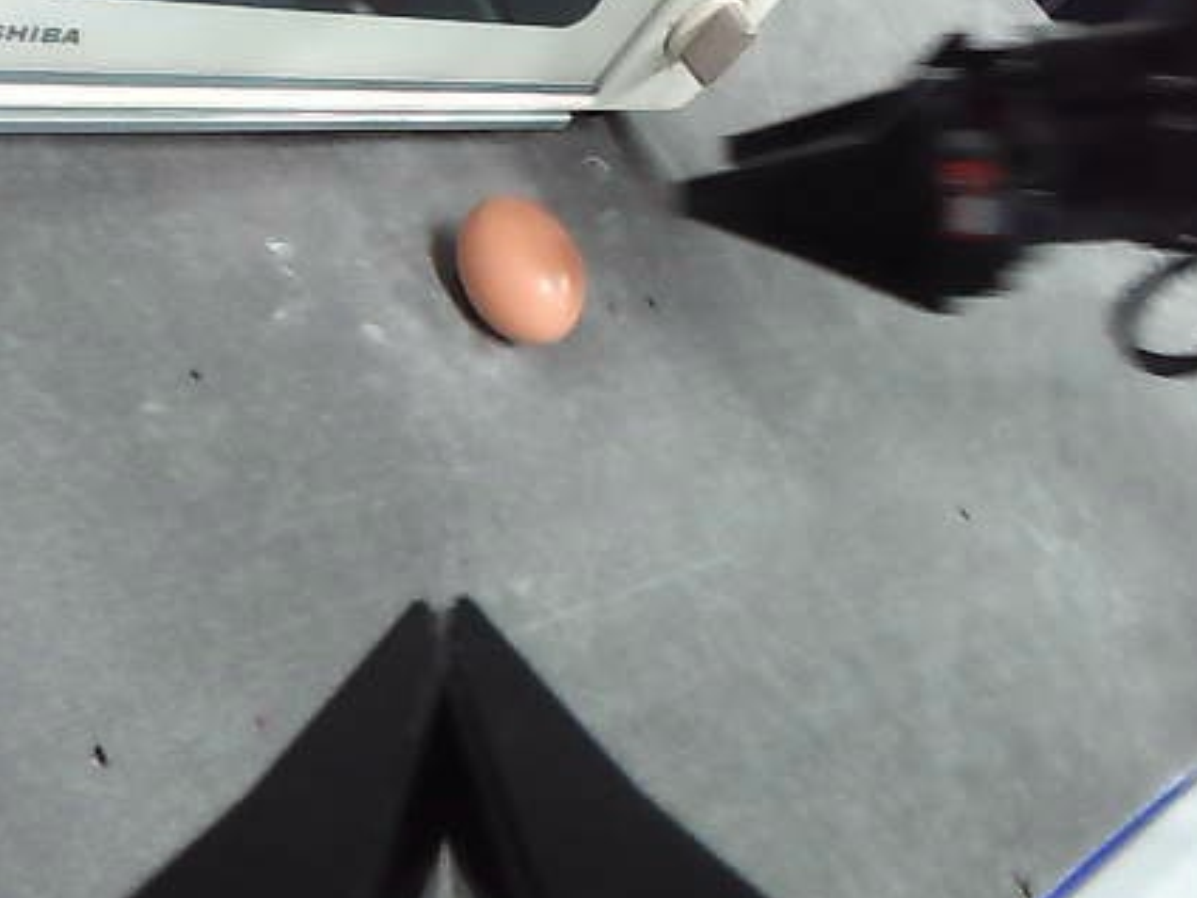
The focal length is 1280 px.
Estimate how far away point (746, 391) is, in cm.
53.4
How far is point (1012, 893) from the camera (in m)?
0.437
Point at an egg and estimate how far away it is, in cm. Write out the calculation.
Location: (523, 272)
Edge pixels: (485, 202), (555, 341)
Size in the image = √((555 − 485)² + (341 − 202)²) = 156 px
Real size ≈ 5.8 cm
Depth = focal length × real size ÷ size in the image = 1280 × 5.8 ÷ 156 = 47.6 cm
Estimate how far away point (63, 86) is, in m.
0.397
